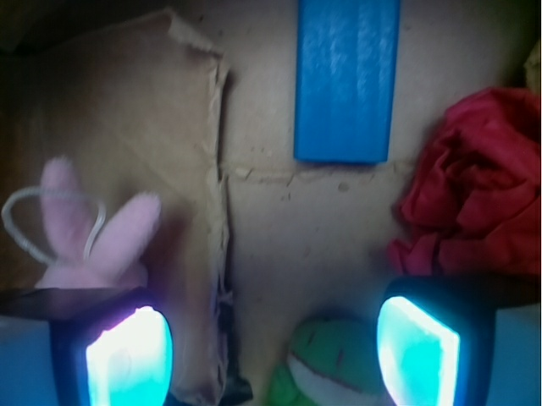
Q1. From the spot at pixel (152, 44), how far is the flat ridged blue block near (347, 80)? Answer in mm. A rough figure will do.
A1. 80

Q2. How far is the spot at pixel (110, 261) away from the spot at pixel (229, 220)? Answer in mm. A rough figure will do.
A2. 48

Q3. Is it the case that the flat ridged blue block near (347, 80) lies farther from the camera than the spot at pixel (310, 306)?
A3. no

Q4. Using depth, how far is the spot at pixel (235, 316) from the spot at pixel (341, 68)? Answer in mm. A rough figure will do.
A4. 106

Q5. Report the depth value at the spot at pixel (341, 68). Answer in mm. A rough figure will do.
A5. 83

